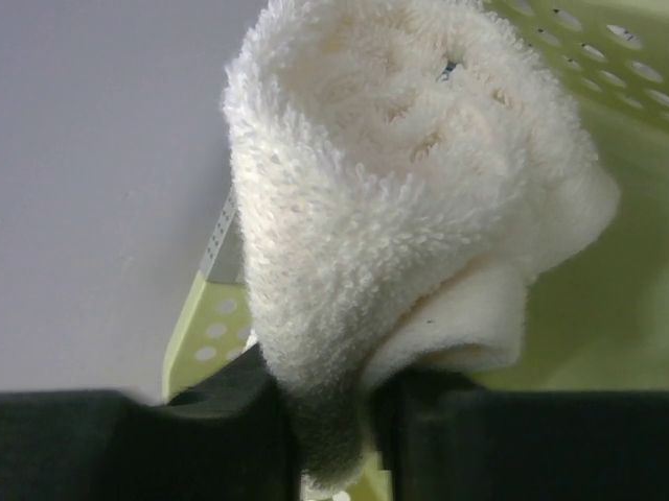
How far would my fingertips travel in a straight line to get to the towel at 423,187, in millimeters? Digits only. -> 75
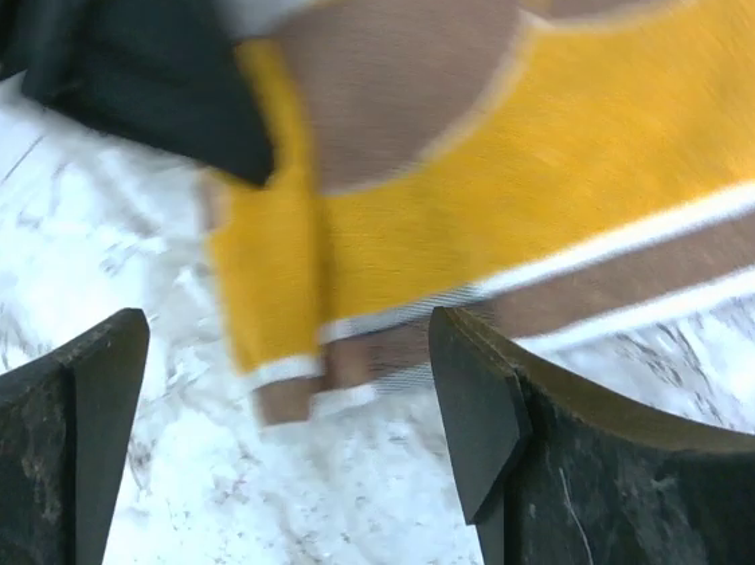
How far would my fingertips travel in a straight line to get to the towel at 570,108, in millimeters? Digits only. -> 121
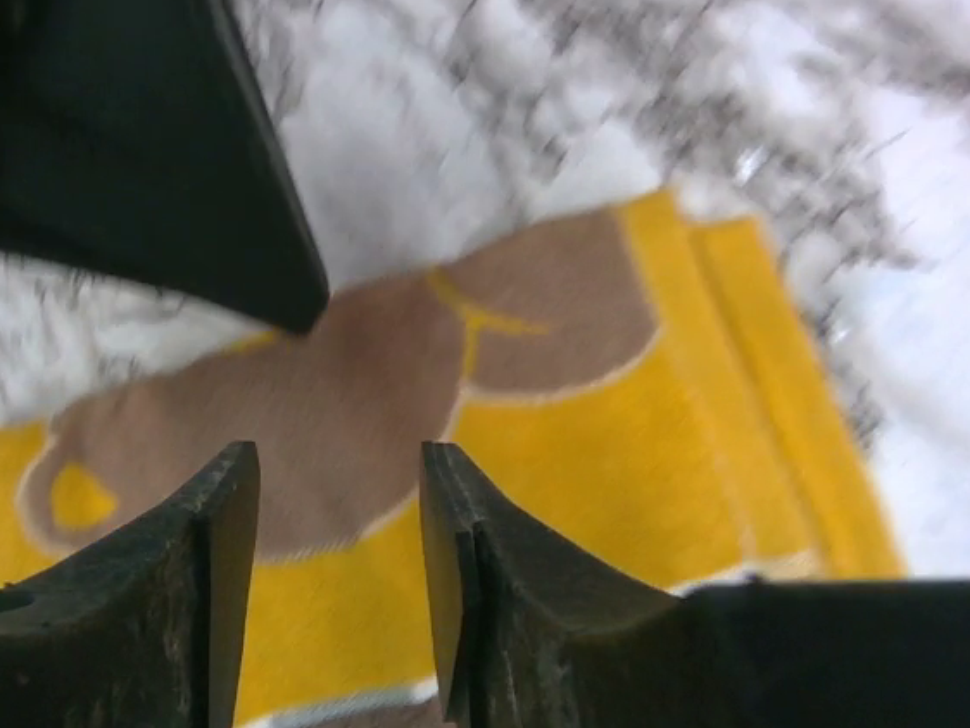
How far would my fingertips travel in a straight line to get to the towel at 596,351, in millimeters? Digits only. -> 92
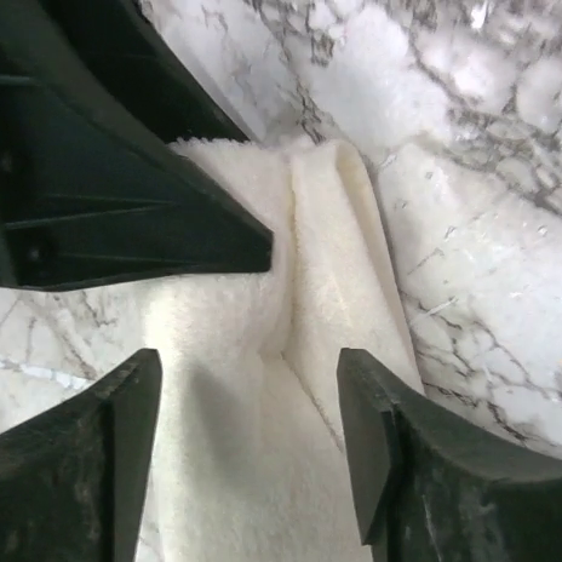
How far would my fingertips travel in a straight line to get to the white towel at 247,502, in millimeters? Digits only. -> 50
